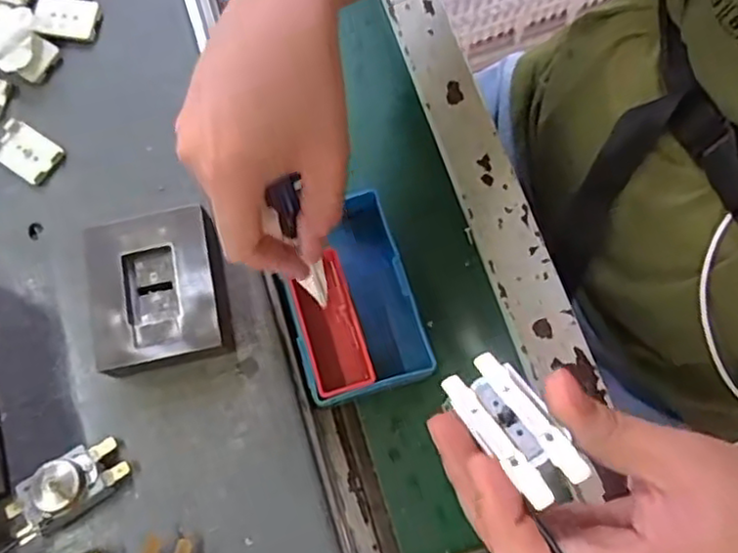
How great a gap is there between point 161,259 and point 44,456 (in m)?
0.121

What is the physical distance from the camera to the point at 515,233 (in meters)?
0.411

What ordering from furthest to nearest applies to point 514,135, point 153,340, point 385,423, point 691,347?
1. point 514,135
2. point 691,347
3. point 385,423
4. point 153,340

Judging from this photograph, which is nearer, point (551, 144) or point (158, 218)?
point (158, 218)

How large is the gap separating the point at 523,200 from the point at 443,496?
185mm

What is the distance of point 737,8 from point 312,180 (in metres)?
0.210

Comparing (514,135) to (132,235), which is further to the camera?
(514,135)

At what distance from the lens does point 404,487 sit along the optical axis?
37.4cm

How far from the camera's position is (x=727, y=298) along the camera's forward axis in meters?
0.378

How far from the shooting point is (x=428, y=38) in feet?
1.478

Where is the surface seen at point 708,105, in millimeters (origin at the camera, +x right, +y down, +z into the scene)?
(179, -90, 349)

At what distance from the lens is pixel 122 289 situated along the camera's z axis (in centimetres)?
35.1

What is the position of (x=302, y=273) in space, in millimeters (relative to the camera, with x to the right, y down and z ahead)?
(-33, -2, 331)

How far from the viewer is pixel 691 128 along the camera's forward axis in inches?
14.24

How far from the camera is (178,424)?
13.86 inches

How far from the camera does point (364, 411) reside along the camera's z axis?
0.384 meters

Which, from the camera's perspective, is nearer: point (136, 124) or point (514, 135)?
point (136, 124)

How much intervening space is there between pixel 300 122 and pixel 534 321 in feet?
0.628

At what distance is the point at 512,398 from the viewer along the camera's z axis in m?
0.247

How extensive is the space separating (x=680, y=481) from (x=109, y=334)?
0.269 m

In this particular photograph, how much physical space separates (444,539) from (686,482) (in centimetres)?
16.6

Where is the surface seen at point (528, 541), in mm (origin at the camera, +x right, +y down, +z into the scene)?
(51, 85, 212)

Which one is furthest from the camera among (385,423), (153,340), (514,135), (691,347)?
(514,135)
